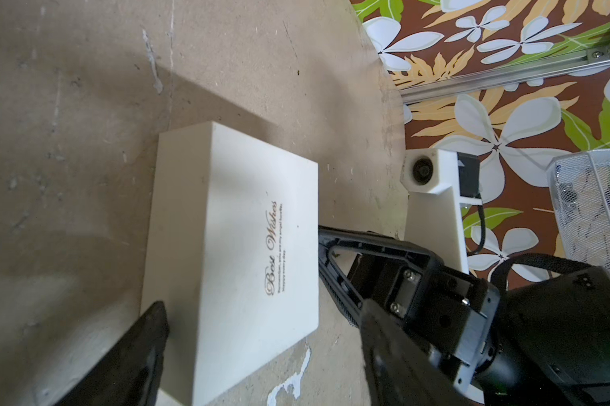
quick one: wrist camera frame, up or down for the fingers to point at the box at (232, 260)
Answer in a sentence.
In the camera picture, the vertical way to aim at the box is up.
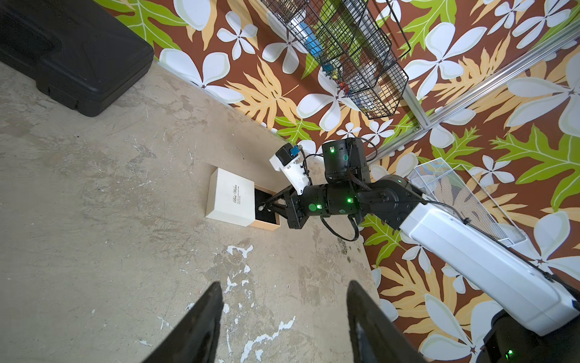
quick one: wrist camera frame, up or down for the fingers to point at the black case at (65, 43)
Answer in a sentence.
In the camera picture, the vertical way to aim at the black case is up.
